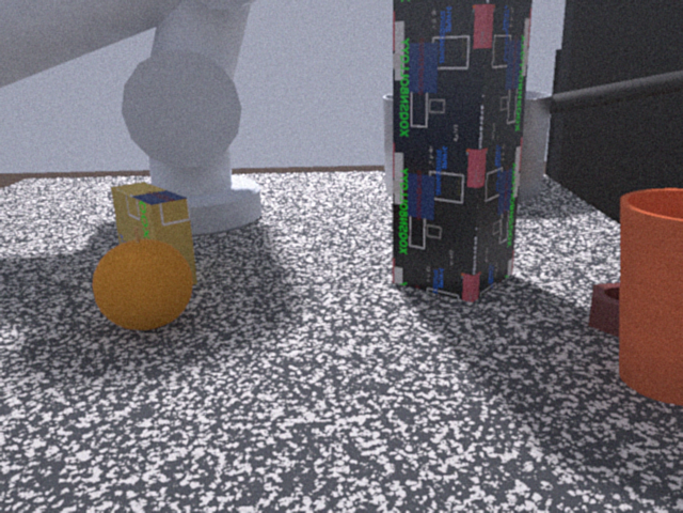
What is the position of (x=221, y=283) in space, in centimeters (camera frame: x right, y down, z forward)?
(-9.4, 2.1, 46.7)

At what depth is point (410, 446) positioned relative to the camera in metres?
0.270

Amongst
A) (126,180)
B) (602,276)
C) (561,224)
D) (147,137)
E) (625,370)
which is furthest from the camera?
(126,180)

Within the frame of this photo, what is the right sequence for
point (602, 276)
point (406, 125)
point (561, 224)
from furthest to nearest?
point (561, 224), point (602, 276), point (406, 125)

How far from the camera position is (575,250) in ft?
1.702

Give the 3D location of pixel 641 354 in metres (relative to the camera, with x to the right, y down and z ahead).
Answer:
(0.150, 0.049, 0.297)

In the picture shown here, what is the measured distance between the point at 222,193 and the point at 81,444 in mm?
363

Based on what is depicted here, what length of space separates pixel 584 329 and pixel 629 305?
0.265ft

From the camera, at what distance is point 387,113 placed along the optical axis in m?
0.704

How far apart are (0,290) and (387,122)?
444 mm

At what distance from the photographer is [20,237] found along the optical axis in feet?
1.975

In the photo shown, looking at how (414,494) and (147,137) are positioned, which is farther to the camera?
(147,137)

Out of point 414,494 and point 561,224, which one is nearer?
point 414,494

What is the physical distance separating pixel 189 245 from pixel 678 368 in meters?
0.331

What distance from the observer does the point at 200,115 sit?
1.842ft

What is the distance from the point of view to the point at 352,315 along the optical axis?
404 mm

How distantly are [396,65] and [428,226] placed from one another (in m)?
0.112

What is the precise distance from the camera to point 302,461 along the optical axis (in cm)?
26.2

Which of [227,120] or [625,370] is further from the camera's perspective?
[227,120]

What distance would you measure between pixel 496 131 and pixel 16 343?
13.43 inches

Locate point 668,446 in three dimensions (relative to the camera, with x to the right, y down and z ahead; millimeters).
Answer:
(146, 85, 265)

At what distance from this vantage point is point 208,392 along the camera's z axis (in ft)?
1.041

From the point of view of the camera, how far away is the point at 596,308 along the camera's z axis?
0.372 m
